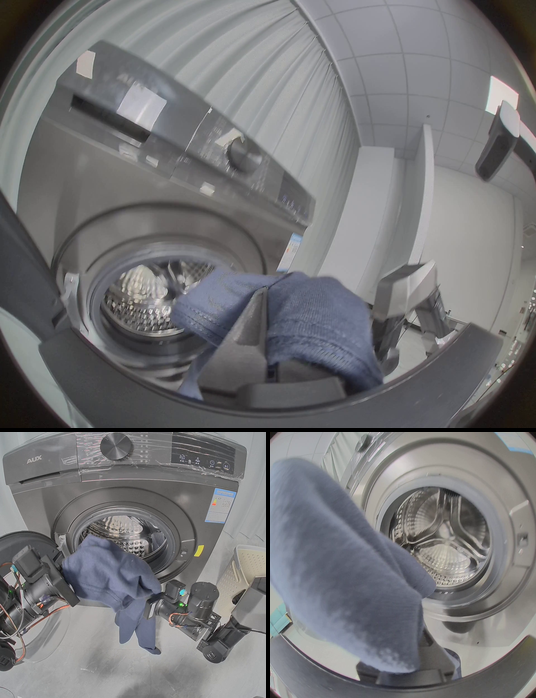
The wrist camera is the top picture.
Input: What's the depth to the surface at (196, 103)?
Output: 15.7 cm
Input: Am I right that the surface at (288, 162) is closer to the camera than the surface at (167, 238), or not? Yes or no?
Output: no
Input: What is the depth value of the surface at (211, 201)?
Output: 20.9 cm
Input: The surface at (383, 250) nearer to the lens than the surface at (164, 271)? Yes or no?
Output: no
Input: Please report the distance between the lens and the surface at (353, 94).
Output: 159.6 cm
